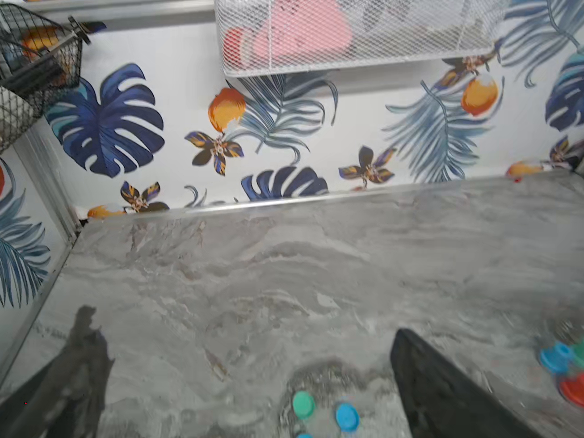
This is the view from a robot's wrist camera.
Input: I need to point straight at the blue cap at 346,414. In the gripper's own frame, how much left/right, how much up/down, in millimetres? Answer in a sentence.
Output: To line the gripper up with the blue cap at 346,414 in its own frame, it should move 113 millimetres to the right and 299 millimetres down.
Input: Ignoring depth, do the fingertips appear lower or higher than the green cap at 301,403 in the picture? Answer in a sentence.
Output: In the picture, the fingertips appear higher than the green cap at 301,403.
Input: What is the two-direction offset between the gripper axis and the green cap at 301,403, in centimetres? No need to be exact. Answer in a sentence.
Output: To line the gripper up with the green cap at 301,403 in its own frame, it should move 6 centimetres to the right and 30 centimetres down.
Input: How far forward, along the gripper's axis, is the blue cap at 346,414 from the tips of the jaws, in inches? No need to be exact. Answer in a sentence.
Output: In the pointing direction, the distance still to close between the jaws and the blue cap at 346,414 is 5 inches.
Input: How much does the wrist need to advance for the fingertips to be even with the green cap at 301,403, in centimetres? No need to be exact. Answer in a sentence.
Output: Ignoring sideways offset, the green cap at 301,403 is ahead of the fingertips along the approach axis by 14 centimetres.
